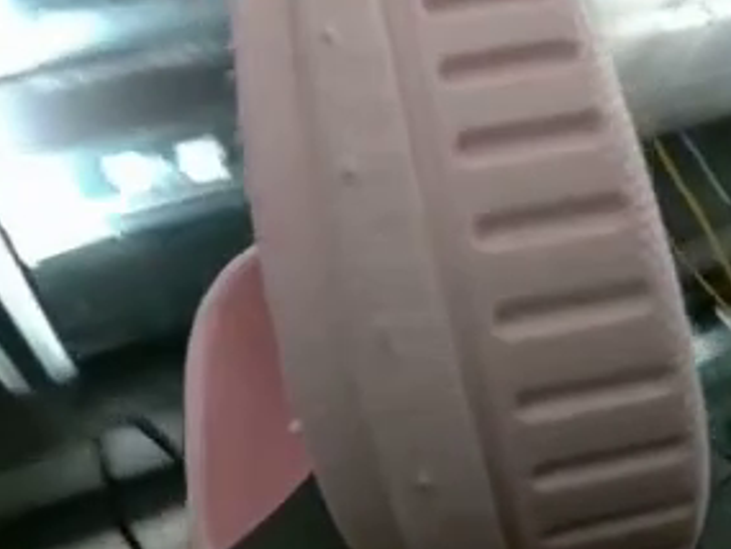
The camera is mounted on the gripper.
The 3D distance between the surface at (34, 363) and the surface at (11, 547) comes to 1.11 m.
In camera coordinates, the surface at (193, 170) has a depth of 2.99 m.
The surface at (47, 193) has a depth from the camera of 2.88 m.
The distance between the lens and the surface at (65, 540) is 3.55 m.
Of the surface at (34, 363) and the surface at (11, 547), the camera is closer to the surface at (34, 363).
